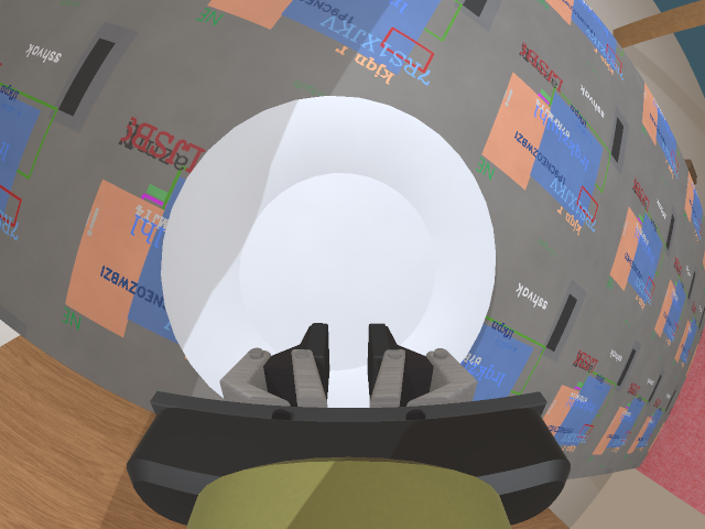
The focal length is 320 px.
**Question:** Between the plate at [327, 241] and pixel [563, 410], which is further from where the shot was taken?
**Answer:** Pixel [563, 410]

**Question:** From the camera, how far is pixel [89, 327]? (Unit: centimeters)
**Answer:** 19.8 centimeters

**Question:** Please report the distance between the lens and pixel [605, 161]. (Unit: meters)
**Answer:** 0.310 meters

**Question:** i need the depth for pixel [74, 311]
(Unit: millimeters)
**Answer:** 192 millimeters

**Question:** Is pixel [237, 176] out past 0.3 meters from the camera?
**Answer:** No

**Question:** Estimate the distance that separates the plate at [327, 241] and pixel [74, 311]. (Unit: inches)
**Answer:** 8.7 inches

